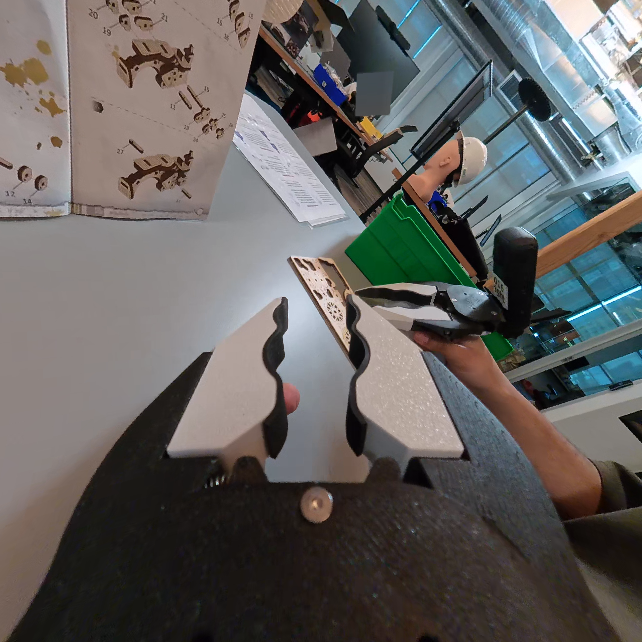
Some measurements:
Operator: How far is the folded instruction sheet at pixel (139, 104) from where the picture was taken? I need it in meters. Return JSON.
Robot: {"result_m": 0.138}
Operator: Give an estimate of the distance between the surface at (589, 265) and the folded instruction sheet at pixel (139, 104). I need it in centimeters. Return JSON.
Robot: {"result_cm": 666.1}
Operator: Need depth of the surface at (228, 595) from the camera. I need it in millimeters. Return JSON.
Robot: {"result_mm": 40}
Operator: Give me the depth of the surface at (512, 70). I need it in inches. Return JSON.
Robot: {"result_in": 178.6}
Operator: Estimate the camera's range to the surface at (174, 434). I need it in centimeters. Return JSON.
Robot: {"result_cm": 6.6}
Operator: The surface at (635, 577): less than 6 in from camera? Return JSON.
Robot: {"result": false}
